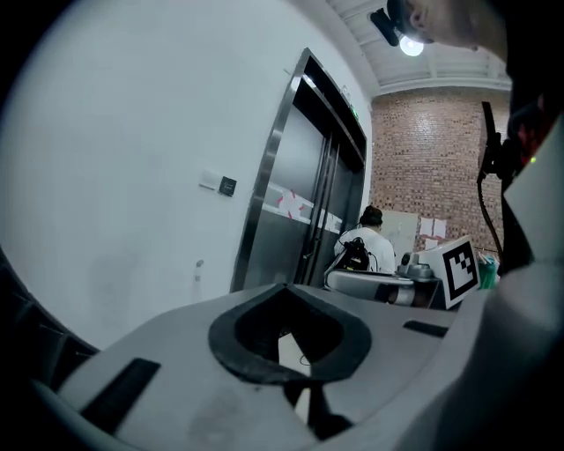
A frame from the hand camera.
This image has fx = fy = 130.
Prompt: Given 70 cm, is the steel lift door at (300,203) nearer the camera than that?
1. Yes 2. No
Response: 2

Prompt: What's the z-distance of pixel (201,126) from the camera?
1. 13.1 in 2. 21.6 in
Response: 2

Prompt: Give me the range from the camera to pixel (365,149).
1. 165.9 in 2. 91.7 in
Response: 2

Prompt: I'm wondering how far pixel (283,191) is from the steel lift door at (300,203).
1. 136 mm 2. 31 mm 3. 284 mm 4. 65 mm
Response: 3

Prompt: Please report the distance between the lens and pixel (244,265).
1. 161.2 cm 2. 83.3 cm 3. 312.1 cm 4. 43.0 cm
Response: 2

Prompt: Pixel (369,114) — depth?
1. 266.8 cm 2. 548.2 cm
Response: 1

